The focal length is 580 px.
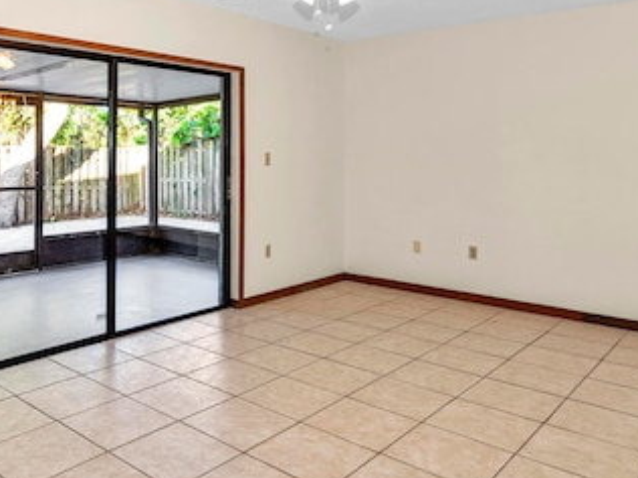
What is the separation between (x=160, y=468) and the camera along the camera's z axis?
8.21ft

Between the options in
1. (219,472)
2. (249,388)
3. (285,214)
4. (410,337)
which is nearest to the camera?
(219,472)

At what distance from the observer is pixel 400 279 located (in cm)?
599

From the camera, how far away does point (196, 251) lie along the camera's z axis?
6.48 meters

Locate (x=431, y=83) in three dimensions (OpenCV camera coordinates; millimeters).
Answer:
(1007, -1481, 5563)

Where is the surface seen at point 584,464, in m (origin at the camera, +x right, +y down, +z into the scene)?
(1.09, 0.94, 2.88)

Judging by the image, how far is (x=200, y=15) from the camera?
4.28m

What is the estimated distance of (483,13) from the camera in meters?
4.91

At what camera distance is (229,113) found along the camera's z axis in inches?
189

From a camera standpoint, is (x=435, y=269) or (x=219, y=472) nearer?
(x=219, y=472)

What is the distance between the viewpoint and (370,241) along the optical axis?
6112 millimetres

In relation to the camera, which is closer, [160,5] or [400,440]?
[400,440]

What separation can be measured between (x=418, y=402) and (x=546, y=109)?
9.55 ft

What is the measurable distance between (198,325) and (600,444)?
8.58ft

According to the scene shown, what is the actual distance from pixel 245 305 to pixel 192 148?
152 centimetres

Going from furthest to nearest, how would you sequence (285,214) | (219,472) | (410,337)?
(285,214)
(410,337)
(219,472)

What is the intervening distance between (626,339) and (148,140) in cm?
401

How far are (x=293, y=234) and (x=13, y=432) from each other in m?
3.25

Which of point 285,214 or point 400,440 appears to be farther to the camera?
point 285,214

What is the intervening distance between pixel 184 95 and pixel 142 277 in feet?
6.50

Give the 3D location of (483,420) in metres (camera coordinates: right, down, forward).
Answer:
(0.77, 0.88, 3.22)

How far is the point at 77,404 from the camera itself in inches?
118

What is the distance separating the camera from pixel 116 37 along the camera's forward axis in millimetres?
3640
